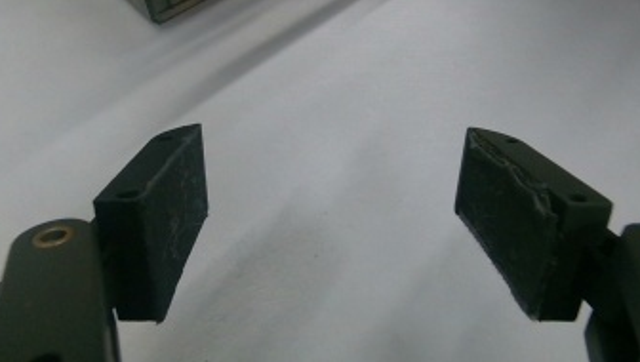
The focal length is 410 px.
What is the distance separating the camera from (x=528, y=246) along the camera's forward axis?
0.081m

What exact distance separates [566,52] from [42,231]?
0.208m

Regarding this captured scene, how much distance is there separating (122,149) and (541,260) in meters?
0.135

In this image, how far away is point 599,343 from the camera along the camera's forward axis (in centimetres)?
6.8

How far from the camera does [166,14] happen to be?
0.567 feet

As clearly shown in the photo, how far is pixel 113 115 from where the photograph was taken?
6.05 inches

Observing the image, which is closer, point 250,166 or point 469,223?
point 469,223

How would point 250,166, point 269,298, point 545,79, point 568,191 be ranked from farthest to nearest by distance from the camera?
1. point 545,79
2. point 250,166
3. point 269,298
4. point 568,191

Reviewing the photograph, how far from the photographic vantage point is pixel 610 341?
65mm

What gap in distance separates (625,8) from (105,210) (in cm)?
24.7

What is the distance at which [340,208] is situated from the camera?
143 mm

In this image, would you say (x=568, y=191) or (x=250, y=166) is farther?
(x=250, y=166)

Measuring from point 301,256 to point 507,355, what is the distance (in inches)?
2.66

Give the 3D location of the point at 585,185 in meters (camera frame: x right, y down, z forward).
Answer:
(0.049, 0.001, 0.077)

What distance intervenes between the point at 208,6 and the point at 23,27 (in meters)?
0.079

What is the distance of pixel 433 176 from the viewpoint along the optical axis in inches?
5.97

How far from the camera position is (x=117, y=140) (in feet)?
0.488

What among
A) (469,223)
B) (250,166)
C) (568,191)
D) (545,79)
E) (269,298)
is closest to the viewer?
(568,191)

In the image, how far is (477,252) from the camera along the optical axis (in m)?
0.139

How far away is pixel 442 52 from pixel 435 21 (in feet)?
0.062

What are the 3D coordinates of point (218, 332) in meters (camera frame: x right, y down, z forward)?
(-0.030, 0.044, 0.121)

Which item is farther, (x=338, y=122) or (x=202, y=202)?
(x=338, y=122)

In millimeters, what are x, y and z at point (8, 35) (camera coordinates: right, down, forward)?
(-133, -62, 168)
